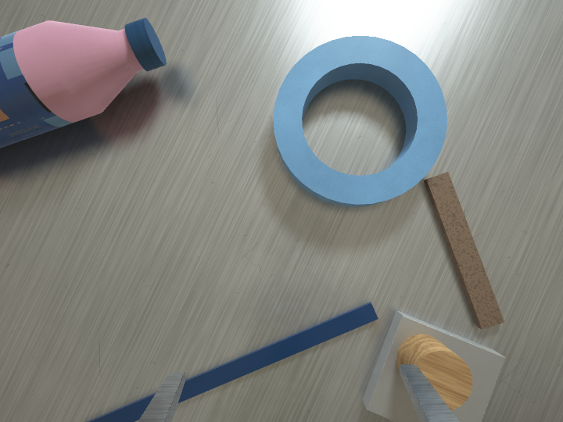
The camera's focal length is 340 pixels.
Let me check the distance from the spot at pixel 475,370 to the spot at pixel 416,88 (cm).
18.9
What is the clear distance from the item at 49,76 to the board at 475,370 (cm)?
23.3
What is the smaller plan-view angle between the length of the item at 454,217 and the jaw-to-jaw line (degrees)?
74
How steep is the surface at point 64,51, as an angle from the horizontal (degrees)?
27
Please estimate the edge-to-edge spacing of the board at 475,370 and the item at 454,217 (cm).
1.0
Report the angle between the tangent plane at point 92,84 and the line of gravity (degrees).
27
